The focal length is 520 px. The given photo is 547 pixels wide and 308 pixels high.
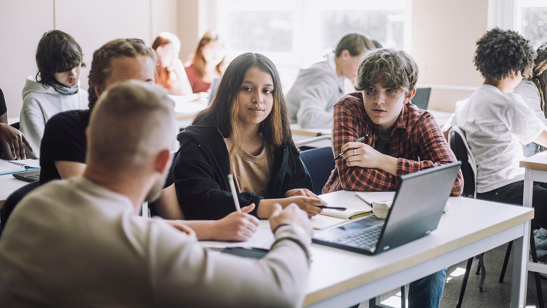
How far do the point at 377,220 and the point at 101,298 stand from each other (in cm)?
95

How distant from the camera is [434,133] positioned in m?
2.09

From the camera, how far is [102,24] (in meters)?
5.38

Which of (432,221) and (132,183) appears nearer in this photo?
(132,183)

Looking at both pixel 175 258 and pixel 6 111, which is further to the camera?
pixel 6 111

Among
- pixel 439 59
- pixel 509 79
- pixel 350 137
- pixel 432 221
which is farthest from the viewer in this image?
pixel 439 59

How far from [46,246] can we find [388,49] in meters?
1.67

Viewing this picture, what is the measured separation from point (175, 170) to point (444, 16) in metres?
3.32

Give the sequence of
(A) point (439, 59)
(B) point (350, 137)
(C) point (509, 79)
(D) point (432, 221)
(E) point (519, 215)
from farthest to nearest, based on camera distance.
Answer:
(A) point (439, 59)
(C) point (509, 79)
(B) point (350, 137)
(E) point (519, 215)
(D) point (432, 221)

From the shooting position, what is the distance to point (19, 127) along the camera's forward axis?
3074mm

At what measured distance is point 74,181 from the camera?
83 cm

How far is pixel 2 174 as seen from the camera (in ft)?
7.23

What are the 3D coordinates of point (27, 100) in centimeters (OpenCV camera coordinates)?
(-149, -32, 315)

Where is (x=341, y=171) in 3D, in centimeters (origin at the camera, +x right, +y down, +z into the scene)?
(26, 7, 201)

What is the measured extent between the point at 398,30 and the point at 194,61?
2071 mm

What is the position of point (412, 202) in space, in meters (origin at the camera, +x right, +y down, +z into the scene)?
(0.33, 0.11, 1.24)

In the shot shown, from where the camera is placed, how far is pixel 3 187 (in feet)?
6.52

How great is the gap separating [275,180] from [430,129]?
69cm

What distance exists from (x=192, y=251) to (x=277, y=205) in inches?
14.2

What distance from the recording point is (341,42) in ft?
12.6

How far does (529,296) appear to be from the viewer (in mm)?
2660

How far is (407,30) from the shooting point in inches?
186

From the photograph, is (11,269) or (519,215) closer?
(11,269)
